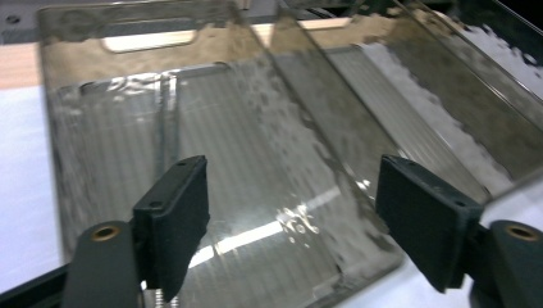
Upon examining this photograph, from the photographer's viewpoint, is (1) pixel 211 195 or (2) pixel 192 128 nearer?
(1) pixel 211 195

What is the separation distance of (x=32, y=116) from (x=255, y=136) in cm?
19.2

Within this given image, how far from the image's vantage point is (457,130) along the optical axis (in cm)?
29.8

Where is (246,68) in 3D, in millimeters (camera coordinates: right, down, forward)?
(-24, -83, 269)

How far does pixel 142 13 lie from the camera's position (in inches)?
9.41

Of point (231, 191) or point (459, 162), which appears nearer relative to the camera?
point (231, 191)

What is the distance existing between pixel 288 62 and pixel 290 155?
11.5cm

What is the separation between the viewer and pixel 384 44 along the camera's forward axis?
35.7 centimetres

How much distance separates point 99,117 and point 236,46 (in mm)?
143

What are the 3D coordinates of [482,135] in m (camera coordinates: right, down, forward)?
(0.211, -0.019, 0.276)

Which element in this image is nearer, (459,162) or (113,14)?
(113,14)

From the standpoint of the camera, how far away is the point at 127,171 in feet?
0.73

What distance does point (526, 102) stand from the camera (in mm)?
275

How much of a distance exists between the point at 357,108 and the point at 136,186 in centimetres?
18.3

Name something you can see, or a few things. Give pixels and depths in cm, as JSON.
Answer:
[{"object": "bin", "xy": [127, 39], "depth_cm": 25.4}, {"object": "long thin utensil", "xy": [164, 121], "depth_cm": 25.6}]

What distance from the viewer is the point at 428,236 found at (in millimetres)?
76

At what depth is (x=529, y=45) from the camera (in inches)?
14.89

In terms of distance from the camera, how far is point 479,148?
11.09 inches
